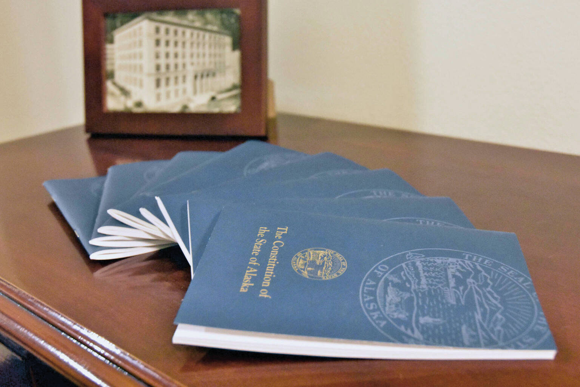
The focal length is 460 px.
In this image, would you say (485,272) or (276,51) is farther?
(276,51)

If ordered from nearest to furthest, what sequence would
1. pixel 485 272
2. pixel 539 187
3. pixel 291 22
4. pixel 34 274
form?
pixel 485 272, pixel 34 274, pixel 539 187, pixel 291 22

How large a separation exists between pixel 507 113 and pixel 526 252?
0.50 metres

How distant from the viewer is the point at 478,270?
1.34ft

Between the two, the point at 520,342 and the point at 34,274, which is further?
the point at 34,274

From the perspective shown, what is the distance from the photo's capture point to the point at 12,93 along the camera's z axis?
4.48ft

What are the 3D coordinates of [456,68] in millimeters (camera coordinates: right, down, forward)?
(353, -265, 969)

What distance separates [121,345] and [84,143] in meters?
0.73

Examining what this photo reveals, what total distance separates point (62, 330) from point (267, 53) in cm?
71

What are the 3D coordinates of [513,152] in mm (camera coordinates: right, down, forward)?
(446, -81, 911)

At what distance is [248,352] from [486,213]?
1.36ft

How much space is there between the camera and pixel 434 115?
1032mm

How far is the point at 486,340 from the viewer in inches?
13.6

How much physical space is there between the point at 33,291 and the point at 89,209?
6.5 inches

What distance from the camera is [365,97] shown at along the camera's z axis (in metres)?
1.12

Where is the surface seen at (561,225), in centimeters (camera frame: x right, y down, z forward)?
(36, 4, 60)

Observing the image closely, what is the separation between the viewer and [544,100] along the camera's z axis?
89 cm

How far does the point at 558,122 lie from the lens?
2.91ft

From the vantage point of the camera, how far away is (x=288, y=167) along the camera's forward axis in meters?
0.67

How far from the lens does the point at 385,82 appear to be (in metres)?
1.08

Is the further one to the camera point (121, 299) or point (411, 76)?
point (411, 76)

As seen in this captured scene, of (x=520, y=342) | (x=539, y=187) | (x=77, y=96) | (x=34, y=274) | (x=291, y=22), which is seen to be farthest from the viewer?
(x=77, y=96)

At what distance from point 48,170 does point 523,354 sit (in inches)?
31.0
